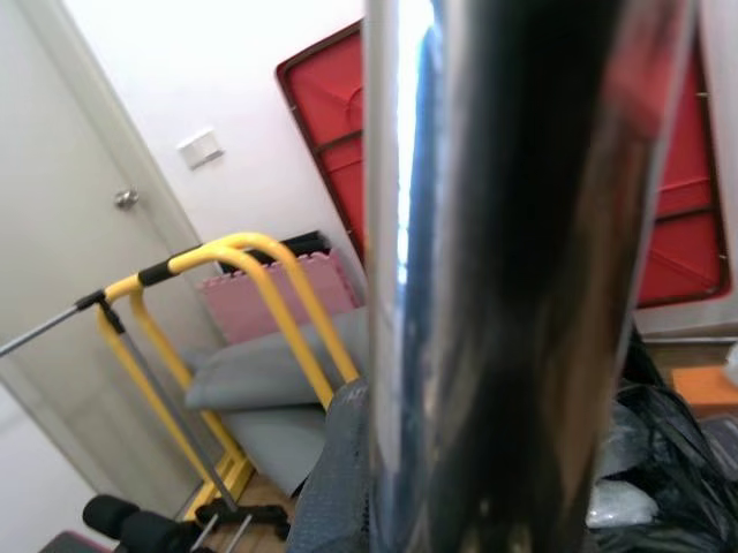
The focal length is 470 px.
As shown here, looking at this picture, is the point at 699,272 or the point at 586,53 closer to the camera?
the point at 586,53

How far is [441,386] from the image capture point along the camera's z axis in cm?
6.1

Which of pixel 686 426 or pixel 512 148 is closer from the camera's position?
pixel 512 148

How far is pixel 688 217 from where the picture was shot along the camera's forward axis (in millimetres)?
972

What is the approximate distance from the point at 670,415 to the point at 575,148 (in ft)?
2.861

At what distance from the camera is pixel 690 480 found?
26.94 inches

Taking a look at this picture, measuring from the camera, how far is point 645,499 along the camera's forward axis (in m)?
0.753

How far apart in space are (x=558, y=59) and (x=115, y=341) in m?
1.377

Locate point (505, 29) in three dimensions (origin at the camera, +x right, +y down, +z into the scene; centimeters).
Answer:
(1.5, -2.5, 4.9)

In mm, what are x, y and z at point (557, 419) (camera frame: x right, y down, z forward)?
(25, 20, 61)

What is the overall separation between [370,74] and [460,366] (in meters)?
0.040

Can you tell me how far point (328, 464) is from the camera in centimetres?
7.4

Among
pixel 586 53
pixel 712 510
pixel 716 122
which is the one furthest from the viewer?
pixel 716 122

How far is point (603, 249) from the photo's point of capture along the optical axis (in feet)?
0.187

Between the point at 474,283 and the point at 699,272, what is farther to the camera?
the point at 699,272

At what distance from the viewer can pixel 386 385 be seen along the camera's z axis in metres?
0.066

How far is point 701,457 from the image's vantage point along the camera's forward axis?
69.9 cm

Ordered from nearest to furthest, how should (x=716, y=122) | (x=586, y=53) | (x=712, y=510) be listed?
(x=586, y=53)
(x=712, y=510)
(x=716, y=122)

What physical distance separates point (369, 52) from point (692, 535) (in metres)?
0.832

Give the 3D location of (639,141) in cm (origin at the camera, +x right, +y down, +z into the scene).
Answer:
(3.1, -1.5, 5.4)

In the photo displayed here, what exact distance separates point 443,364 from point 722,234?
1.155 metres

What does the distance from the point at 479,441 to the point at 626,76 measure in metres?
0.047

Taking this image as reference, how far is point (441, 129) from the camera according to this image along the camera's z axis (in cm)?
5.5
